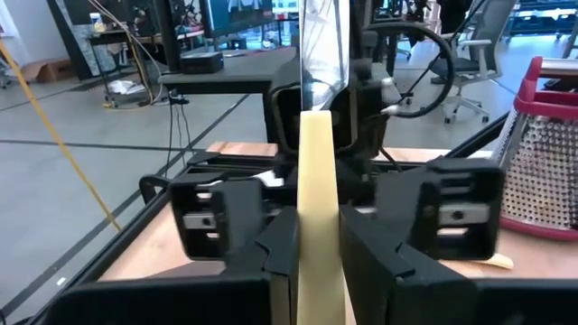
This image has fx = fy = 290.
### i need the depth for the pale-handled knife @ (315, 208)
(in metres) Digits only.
0.1

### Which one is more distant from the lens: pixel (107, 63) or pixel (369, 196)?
pixel (107, 63)

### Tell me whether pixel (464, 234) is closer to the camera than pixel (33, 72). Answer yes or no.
Yes.

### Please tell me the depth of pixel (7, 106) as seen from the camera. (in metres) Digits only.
4.2

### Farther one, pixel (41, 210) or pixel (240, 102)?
pixel (240, 102)

